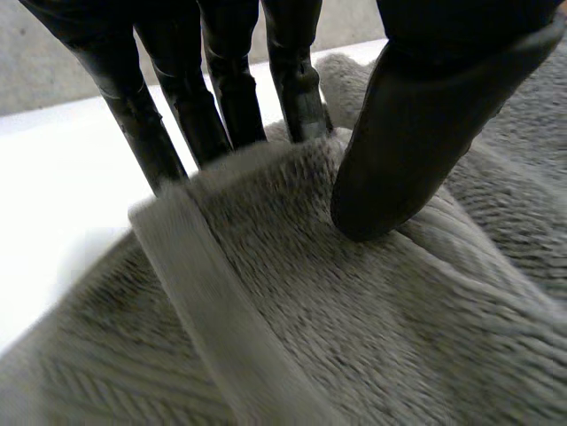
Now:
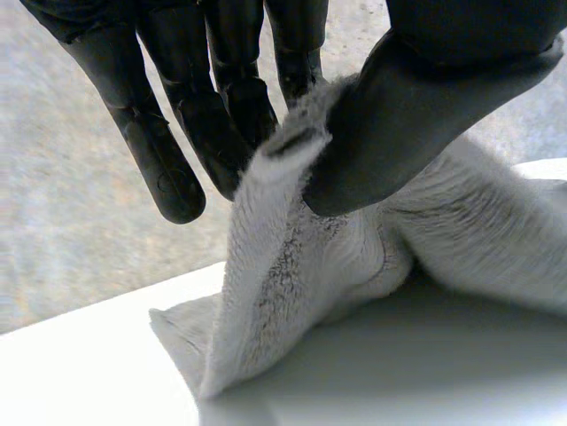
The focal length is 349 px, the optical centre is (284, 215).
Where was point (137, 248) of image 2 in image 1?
out of view
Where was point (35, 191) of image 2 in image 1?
out of view
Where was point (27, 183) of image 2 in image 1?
out of view
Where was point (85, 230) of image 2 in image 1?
out of view
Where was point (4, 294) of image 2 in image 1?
out of view
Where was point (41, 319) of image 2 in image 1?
out of view
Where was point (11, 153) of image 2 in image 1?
out of view
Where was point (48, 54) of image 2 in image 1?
out of view
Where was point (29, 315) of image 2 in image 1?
out of view
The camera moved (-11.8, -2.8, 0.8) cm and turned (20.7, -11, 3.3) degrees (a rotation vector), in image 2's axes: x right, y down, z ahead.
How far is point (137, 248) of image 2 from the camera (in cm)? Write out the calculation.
Match in image 1: out of view, so can't triangulate
Depth: about 54.3 cm
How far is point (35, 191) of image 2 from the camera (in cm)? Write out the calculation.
Match in image 1: out of view, so can't triangulate
Depth: about 48.5 cm
